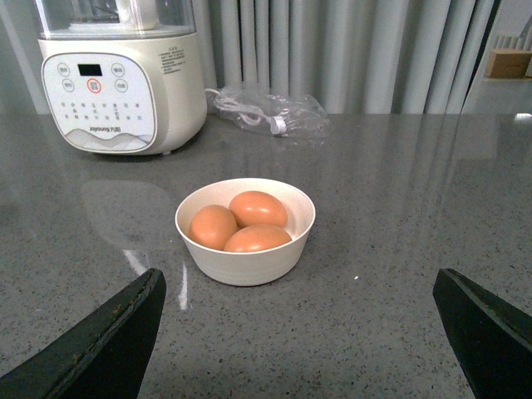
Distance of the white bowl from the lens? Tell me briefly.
Looking through the camera, the white bowl is about 24.8 cm away.

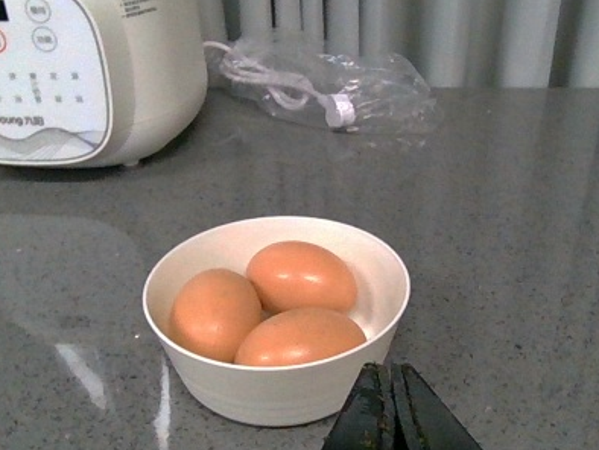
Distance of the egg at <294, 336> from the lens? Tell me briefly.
Looking through the camera, the egg at <294, 336> is about 24.3 cm away.

